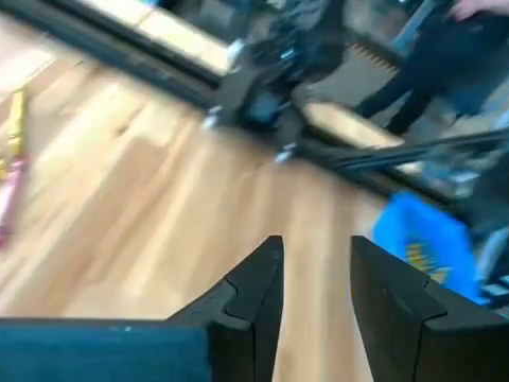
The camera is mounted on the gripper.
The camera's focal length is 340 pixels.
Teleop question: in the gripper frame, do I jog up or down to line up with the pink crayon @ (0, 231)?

down

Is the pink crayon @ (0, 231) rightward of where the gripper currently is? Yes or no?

No.

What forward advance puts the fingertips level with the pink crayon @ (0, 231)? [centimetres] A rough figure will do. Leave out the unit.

14

